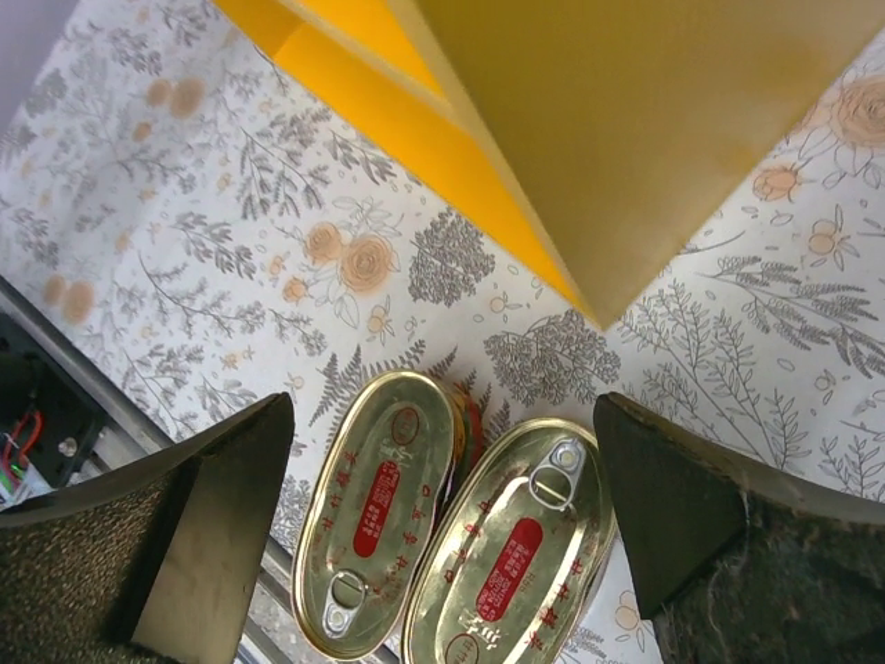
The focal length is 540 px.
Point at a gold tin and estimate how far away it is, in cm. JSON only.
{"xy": [520, 545], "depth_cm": 24.4}
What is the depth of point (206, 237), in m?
0.422
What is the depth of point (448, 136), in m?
0.339
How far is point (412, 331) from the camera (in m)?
0.334
